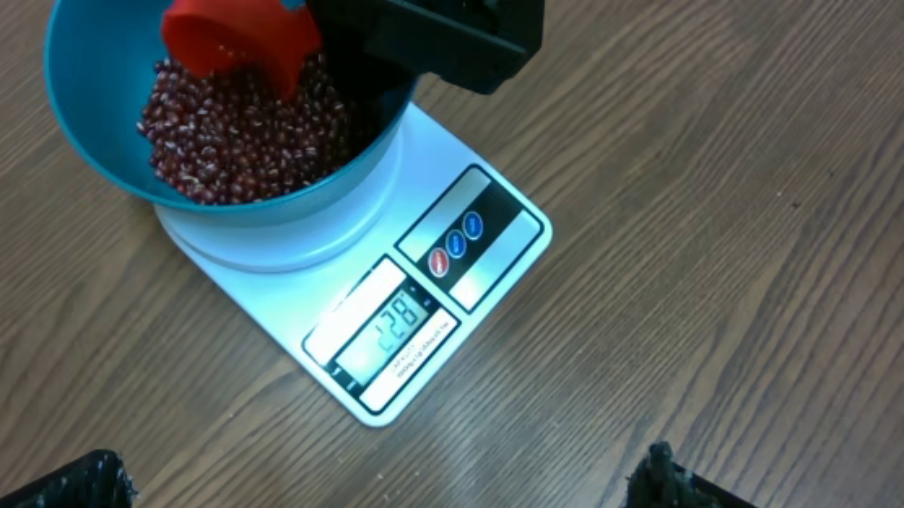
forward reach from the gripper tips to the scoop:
0.20 m
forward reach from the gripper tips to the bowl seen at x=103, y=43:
0.21 m
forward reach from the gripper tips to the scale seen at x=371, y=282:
0.19 m
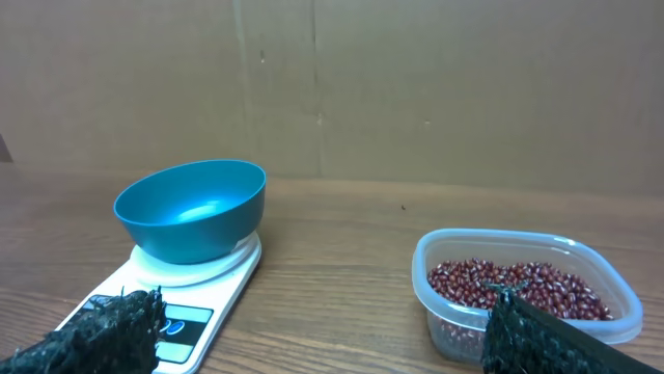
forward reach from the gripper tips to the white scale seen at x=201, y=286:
0.20 m
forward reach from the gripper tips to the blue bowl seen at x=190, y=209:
0.32 m
